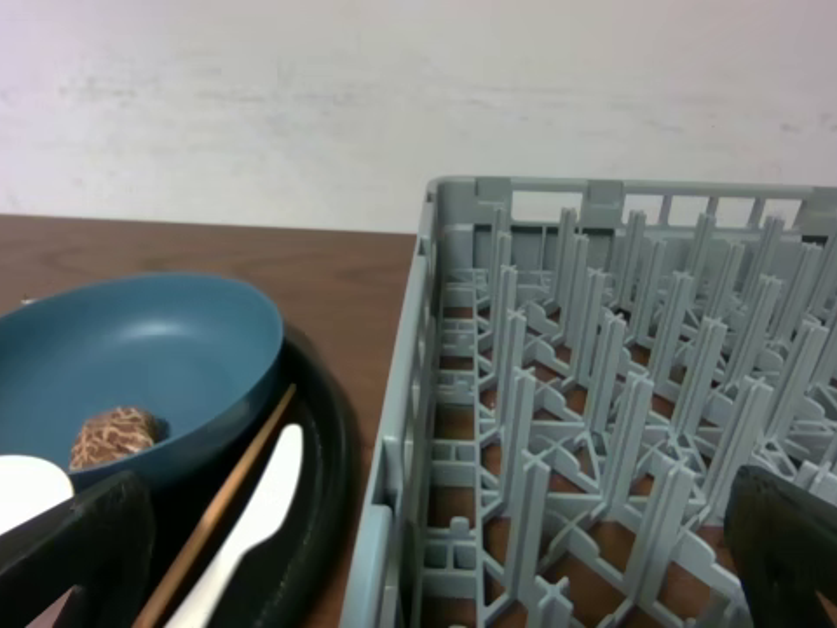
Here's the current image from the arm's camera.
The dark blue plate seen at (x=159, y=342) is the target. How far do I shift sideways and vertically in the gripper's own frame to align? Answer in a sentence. Shift 20.6 cm to the left and 12.0 cm down.
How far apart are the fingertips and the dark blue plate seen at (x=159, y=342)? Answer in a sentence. The gap is 37.6 cm.
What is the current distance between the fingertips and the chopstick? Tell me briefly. roughly 24.6 cm
